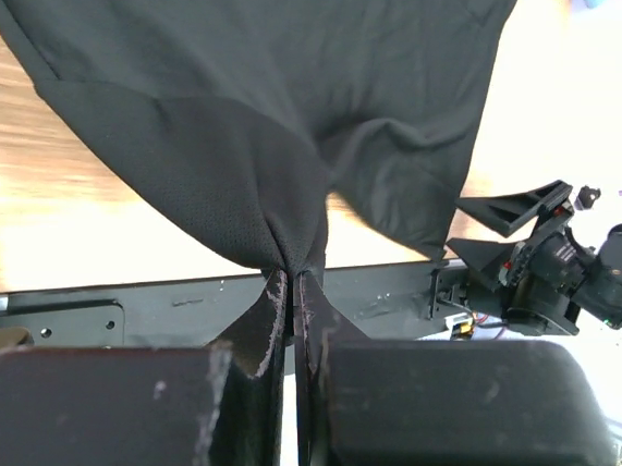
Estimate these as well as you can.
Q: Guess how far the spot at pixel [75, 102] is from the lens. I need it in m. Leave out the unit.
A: 0.256
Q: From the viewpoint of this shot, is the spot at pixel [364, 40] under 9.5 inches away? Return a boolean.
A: False
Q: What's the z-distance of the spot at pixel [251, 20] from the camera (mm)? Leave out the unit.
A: 348
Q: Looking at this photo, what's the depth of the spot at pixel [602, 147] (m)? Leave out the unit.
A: 0.768
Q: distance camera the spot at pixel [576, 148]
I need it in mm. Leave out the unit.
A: 797
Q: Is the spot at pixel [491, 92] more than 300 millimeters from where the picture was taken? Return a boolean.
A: True
